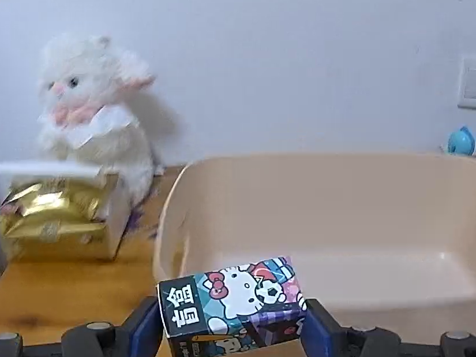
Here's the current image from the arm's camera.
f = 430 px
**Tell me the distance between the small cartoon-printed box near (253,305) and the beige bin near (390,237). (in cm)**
32.9 cm

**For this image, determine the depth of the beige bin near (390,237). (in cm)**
42.8 cm

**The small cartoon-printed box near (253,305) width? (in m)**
0.029 m

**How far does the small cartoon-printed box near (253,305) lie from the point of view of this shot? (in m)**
0.139 m

